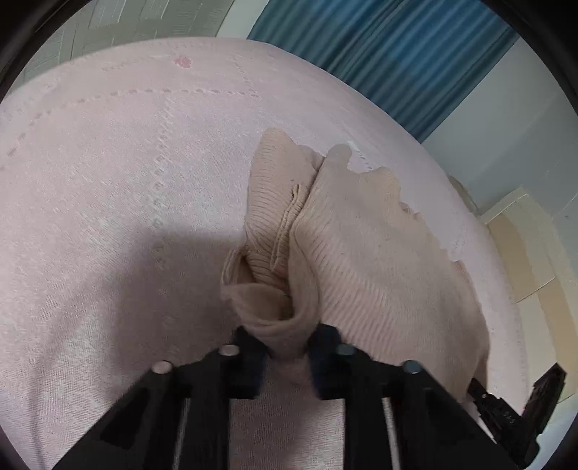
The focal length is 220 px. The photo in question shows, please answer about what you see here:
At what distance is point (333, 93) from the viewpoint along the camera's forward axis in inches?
23.54

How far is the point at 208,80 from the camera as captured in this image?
0.873ft

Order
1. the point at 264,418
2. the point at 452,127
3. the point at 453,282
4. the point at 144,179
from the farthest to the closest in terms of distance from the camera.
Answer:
the point at 452,127 > the point at 453,282 > the point at 144,179 > the point at 264,418

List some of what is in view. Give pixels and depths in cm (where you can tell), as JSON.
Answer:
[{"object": "small beige ribbed knit garment", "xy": [365, 249]}, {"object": "cream cabinet", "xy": [523, 235]}, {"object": "pink bedspread", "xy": [108, 180], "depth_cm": 11.7}]

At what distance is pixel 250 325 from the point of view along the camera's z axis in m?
0.090

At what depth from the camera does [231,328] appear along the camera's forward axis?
11.2 centimetres

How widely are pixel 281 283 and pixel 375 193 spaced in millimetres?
188

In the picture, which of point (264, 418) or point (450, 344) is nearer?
point (264, 418)

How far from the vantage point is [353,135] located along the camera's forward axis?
0.402 meters

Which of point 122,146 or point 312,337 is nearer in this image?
point 312,337

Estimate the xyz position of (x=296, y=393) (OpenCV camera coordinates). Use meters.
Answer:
(0.006, 0.077, 0.104)

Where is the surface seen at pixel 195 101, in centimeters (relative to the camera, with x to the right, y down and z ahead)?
(-11.3, -18.9, 21.6)

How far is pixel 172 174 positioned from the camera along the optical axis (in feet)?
0.485

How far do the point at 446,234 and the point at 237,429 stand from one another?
0.527 meters

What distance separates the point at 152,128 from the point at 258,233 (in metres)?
0.156

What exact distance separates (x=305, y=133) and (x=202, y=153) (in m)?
0.174

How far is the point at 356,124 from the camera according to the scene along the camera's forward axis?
47.0cm

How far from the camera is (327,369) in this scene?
0.247 feet
